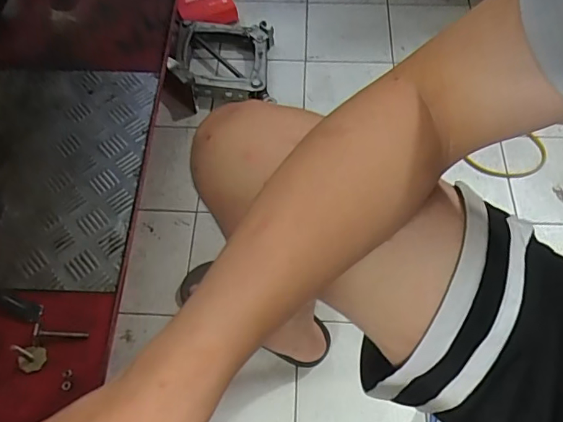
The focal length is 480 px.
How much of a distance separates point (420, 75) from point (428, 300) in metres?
0.15

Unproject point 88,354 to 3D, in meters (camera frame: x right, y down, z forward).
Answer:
(-0.244, 0.181, 0.606)

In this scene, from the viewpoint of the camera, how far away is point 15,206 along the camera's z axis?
2.247 feet

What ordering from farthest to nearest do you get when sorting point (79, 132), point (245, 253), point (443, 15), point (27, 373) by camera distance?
point (443, 15) > point (79, 132) > point (27, 373) > point (245, 253)

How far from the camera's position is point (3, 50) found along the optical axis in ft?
2.70

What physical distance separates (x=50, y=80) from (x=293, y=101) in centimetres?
47.4

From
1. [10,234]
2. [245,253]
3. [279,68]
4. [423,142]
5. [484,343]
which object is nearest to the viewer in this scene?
[245,253]

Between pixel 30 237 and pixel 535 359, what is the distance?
63.2 cm

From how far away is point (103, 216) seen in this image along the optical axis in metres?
0.69

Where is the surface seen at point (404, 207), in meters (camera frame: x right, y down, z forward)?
(0.073, -0.002, 0.284)

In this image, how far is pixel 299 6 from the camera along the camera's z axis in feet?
3.85

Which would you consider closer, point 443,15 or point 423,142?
point 423,142

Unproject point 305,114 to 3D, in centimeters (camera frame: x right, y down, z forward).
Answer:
(1.8, -7.3, 36.4)

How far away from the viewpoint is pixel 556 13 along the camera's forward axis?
8.81 inches

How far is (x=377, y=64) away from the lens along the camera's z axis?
42.14 inches

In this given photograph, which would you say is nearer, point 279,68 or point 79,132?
point 79,132

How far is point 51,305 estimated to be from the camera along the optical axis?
0.63 m

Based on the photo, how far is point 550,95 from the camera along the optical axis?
253 mm

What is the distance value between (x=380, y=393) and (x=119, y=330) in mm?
503

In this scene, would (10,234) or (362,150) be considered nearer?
(362,150)

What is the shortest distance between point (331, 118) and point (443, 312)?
16.1 centimetres

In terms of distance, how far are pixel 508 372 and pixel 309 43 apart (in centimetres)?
87.7

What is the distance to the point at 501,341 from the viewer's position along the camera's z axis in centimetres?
34.6
